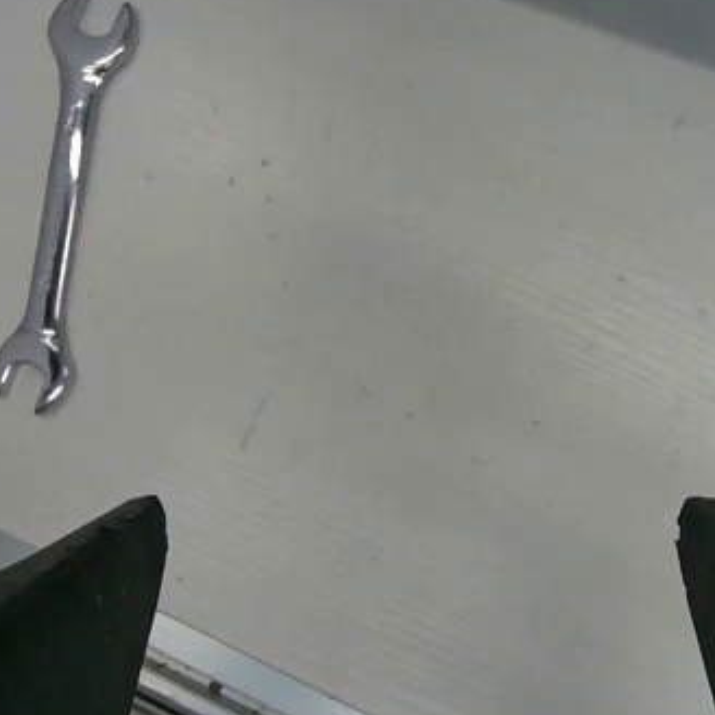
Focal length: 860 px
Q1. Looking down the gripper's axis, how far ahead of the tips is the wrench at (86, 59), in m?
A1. 0.267 m from the fingertips.

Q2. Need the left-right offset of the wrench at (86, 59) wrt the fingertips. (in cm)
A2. From here, 14.2 cm to the left.

